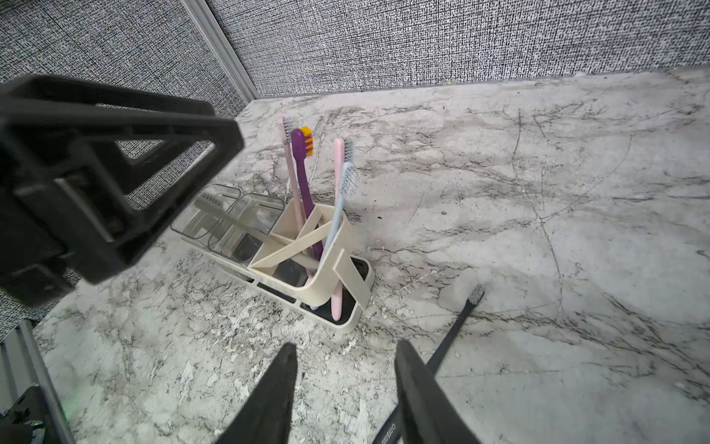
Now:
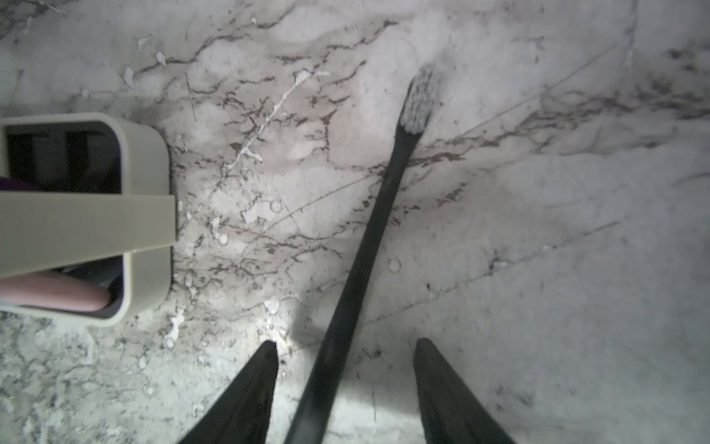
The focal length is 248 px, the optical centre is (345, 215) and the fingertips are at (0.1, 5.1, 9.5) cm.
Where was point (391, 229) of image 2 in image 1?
[458, 338]
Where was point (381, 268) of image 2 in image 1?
[451, 353]
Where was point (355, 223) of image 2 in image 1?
[443, 330]
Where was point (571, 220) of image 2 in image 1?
[537, 362]
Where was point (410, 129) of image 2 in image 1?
[471, 302]
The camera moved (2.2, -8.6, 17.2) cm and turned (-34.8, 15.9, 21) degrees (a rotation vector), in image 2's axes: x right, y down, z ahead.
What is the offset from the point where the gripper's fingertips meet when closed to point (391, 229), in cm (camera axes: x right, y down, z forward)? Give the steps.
Match in image 1: (458, 338)
Lens distortion: small, but non-square pixels can throw off triangulation
Depth by eye ≈ 9.7 cm
Right of the camera = (x - centre x) × depth / focal length = (391 - 345) × 9.7 / 248 = 1.8 cm
Down from the camera = (y - centre y) × depth / focal length = (229 - 215) × 9.7 / 248 = 0.5 cm
Offset = (right, down, depth) - fingertips = (1.8, 0.5, 9.7) - (0.1, 5.1, 9.5) = (1.7, -4.6, 0.2) cm
Is that point where the fingertips would close? no
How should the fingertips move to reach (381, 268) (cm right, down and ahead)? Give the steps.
Match in image 1: (451, 353)
Lens distortion: small, but non-square pixels can throw off triangulation
Depth by eye ≈ 9.8 cm
Right of the camera ≈ 1.4 cm
Down from the camera ≈ 1.9 cm
Offset = (right, down, depth) - fingertips = (1.4, 1.9, 9.8) - (0.1, 5.1, 9.5) = (1.3, -3.2, 0.3) cm
Is that point where the fingertips would close? no
